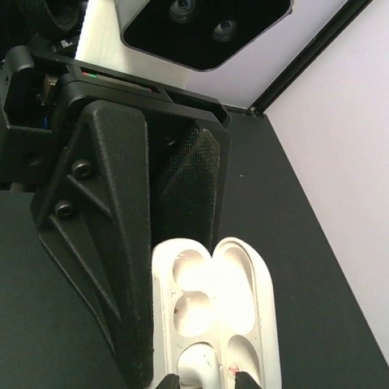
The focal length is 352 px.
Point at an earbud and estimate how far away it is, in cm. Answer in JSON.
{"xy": [202, 363], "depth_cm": 10.9}
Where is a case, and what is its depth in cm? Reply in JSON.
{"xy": [219, 292], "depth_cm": 11.6}
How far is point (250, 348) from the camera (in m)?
0.110
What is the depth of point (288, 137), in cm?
93.2
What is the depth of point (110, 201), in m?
0.108
